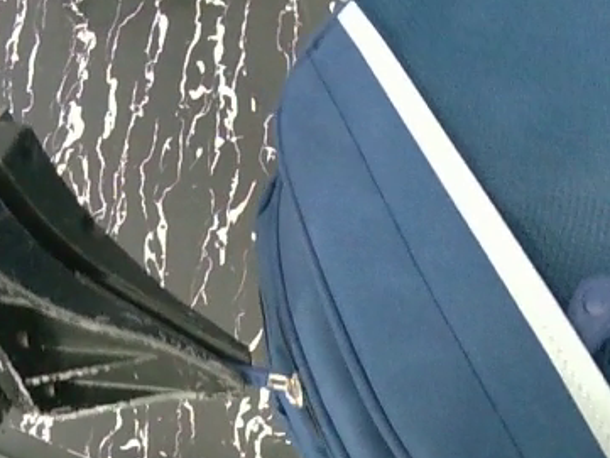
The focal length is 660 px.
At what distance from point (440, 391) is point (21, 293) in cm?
13.4

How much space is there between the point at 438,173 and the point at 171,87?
0.31 m

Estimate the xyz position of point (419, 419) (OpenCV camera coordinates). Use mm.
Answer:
(38, 63, 213)

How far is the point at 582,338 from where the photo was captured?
0.19 m

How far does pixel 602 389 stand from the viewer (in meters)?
0.18

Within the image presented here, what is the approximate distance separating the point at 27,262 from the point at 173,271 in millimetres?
294

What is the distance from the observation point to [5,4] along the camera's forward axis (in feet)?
2.03

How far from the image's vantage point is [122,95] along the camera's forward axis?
1.713 feet

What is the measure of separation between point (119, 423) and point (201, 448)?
96 mm

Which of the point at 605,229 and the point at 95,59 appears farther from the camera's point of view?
the point at 95,59

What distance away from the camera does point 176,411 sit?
19.45 inches

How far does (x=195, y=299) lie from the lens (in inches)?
18.82

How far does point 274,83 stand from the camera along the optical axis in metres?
0.43

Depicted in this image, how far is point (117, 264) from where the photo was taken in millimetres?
221

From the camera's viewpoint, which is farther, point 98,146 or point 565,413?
point 98,146

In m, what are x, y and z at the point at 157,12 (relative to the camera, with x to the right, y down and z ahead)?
(-0.107, -0.157, 0.496)

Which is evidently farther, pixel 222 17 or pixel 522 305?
pixel 222 17

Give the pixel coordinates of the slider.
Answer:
(288, 386)

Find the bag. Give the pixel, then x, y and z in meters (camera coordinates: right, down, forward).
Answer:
[563, 132], at (0.081, -0.030, 0.211)
